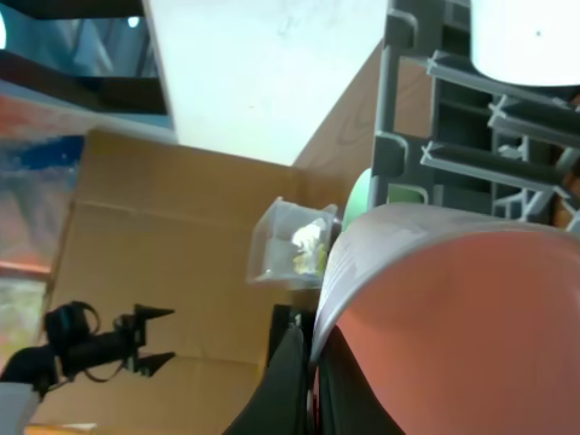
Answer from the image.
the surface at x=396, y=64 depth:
267 millimeters.
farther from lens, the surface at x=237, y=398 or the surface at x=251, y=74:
The surface at x=237, y=398.
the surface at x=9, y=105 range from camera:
1130 millimeters.
